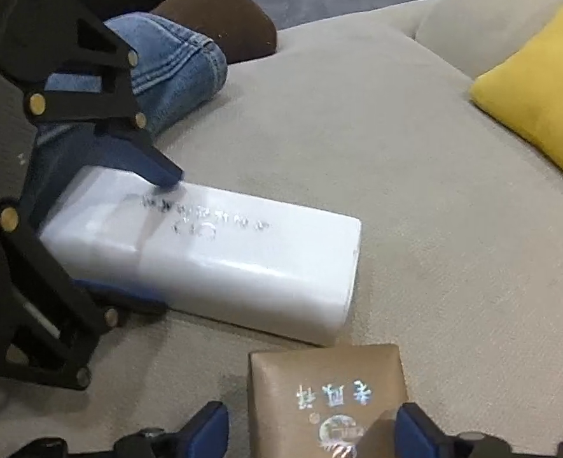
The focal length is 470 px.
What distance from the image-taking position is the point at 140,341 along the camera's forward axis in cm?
21.1

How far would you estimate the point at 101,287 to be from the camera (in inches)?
8.00

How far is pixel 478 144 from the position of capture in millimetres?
359

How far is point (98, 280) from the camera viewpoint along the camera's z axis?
20.8 cm

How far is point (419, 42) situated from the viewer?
0.497m

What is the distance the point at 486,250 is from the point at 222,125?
19.8 centimetres

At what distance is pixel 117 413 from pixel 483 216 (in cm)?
25.7

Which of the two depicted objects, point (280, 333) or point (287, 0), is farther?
point (287, 0)

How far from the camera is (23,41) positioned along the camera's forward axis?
0.142 m

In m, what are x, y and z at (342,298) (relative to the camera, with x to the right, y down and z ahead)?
(0.026, 0.030, 0.201)

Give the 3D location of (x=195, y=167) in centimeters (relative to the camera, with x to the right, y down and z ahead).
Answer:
(-5.5, -4.0, 29.7)

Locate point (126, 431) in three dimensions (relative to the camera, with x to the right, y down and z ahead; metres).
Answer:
(-0.068, 0.084, 0.182)

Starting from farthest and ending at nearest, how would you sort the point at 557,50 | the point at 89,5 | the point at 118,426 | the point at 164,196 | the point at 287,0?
1. the point at 287,0
2. the point at 89,5
3. the point at 557,50
4. the point at 164,196
5. the point at 118,426

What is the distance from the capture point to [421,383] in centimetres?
21.6

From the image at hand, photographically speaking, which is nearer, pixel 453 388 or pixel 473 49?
pixel 453 388

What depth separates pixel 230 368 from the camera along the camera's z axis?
208 mm

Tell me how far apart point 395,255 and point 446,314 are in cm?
4.6

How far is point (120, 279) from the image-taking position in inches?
8.17

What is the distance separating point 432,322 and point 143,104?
0.211 metres

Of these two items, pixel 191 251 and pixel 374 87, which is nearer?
pixel 191 251

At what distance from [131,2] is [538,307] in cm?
66.4

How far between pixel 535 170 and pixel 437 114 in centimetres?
9.5

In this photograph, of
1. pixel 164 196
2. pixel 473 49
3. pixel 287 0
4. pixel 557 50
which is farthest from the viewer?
pixel 287 0
